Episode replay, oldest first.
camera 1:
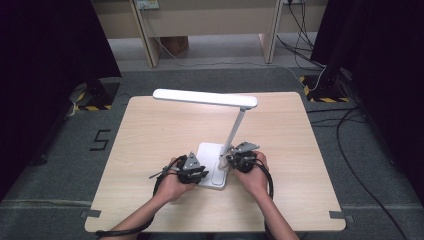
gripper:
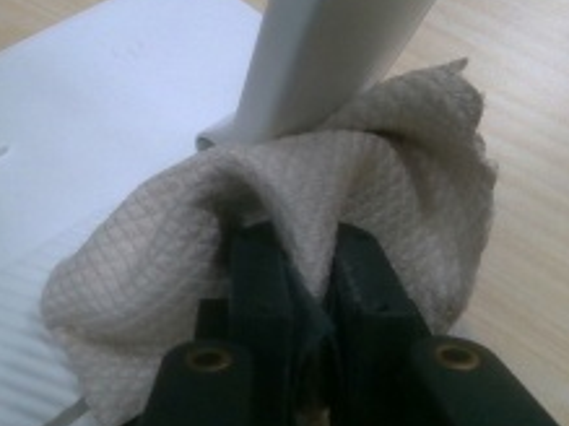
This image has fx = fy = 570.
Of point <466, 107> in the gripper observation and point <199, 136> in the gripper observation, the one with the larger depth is point <199, 136> in the gripper observation.
